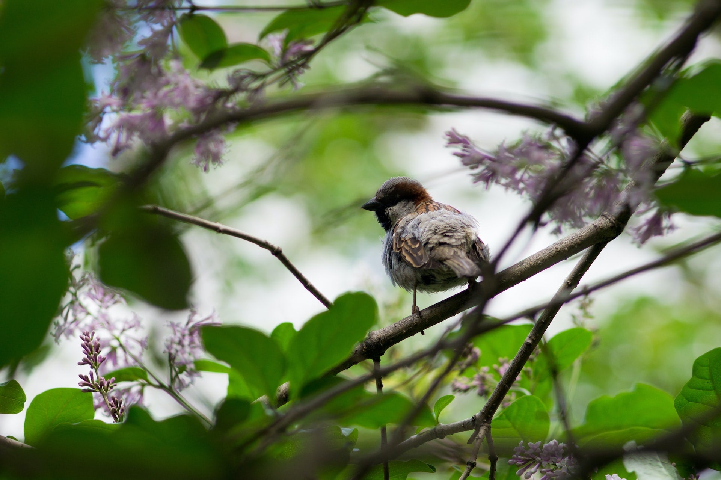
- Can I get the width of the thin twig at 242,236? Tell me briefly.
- About 0.007 m, judging by the image.
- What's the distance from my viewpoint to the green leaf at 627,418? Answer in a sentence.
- I'd say 0.730 m.
